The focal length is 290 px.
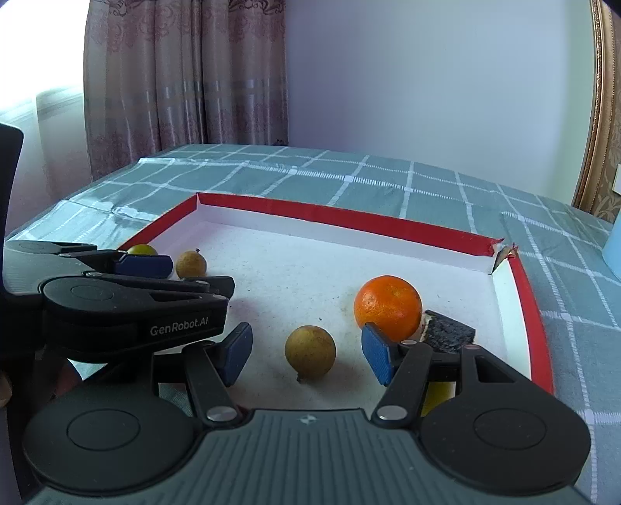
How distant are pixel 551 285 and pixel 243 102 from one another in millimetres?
1224

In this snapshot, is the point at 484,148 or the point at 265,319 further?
the point at 484,148

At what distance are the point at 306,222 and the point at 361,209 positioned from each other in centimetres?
10.1

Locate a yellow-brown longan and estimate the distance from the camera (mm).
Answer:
(309,352), 151 mm

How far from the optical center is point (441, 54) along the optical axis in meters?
0.731

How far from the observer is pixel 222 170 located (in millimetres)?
462

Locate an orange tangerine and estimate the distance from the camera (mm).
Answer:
(388,307), 170 mm

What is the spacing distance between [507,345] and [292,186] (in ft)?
1.086

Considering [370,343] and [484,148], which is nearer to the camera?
[370,343]

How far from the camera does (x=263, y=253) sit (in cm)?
26.0

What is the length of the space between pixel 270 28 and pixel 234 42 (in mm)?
206

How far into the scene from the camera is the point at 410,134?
959mm

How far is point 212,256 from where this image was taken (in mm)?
257

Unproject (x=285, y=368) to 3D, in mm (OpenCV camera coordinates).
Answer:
(-14, 65, 165)

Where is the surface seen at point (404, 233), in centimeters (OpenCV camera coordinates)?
(8.5, -2.4, 24.9)

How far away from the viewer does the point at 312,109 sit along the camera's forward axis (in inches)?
45.10

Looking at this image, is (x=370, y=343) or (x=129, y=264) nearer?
(x=370, y=343)

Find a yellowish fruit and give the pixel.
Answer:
(437, 396)

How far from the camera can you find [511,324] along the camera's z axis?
17.4cm

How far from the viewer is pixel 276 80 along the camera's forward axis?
44.39 inches
